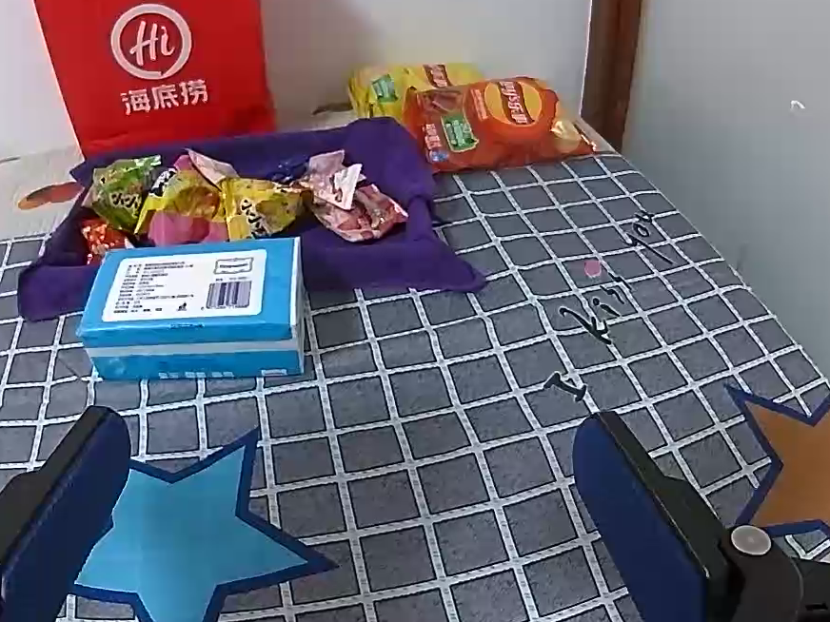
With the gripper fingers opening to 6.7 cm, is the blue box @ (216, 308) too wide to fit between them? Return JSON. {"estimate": true}
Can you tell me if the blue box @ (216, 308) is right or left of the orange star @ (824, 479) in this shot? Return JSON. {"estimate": "left"}
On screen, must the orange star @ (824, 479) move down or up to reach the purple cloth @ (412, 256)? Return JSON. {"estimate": "up"}
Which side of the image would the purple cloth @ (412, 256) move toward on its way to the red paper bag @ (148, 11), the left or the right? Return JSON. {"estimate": "left"}
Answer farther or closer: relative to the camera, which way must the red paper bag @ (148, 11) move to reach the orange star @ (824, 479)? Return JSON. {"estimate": "closer"}
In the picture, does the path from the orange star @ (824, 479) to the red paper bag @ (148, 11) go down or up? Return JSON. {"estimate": "up"}
